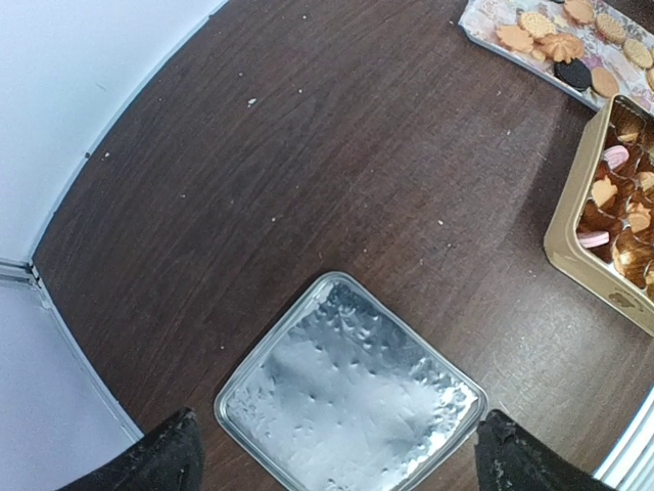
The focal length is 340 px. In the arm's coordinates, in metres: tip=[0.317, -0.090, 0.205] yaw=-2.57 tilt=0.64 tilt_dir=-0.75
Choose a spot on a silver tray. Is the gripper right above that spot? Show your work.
Silver tray: pixel (343, 403)
Spot straight below the gripper: (380, 361)
Offset right in the picture: about -0.031 m
Offset up in the picture: about -0.039 m
Picture right, in the arm's axes = (cos(yaw), sin(yaw)) = (cos(-2.57), sin(-2.57)) = (-0.841, -0.541)
Picture up, in the arm's axes = (-sin(yaw), cos(yaw)) = (0.541, -0.841)
Move = offset right * picture right + offset up * picture up = -0.031 * (-0.841, -0.541) + (-0.039) * (0.541, -0.841) = (0.005, 0.050) m
Target = tip + move = (0.317, -0.090) + (0.005, 0.050) = (0.322, -0.040) m
Distance to move = sqrt(0.005^2 + 0.050^2) = 0.050 m
Lined up (within 0.02 m)? 0.050 >= 0.02, so no
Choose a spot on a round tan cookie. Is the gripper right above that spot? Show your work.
Round tan cookie: pixel (534, 23)
Spot straight below the gripper: (380, 361)
Offset right in the picture: about 0.199 m
Offset up in the picture: about 0.358 m
Picture right, in the arm's axes = (cos(yaw), sin(yaw)) = (cos(-2.57), sin(-2.57)) = (-0.841, -0.541)
Picture up, in the arm's axes = (-sin(yaw), cos(yaw)) = (0.541, -0.841)
Move = offset right * picture right + offset up * picture up = 0.199 * (-0.841, -0.541) + 0.358 * (0.541, -0.841) = (0.026, -0.409) m
Target = tip + move = (0.317, -0.090) + (0.026, -0.409) = (0.343, -0.499) m
Distance to move = sqrt(0.026^2 + (-0.409)^2) = 0.410 m
Lined up (within 0.02 m)? 0.410 >= 0.02, so no
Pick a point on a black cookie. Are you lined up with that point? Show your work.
Black cookie: pixel (575, 74)
Spot straight below the gripper: (380, 361)
Offset right in the picture: about 0.230 m
Offset up in the picture: about 0.284 m
Picture right, in the arm's axes = (cos(yaw), sin(yaw)) = (cos(-2.57), sin(-2.57)) = (-0.841, -0.541)
Picture up, in the arm's axes = (-sin(yaw), cos(yaw)) = (0.541, -0.841)
Move = offset right * picture right + offset up * picture up = 0.230 * (-0.841, -0.541) + 0.284 * (0.541, -0.841) = (-0.040, -0.363) m
Target = tip + move = (0.317, -0.090) + (-0.040, -0.363) = (0.277, -0.453) m
Distance to move = sqrt((-0.040)^2 + (-0.363)^2) = 0.365 m
Lined up (within 0.02 m)? 0.365 >= 0.02, so no
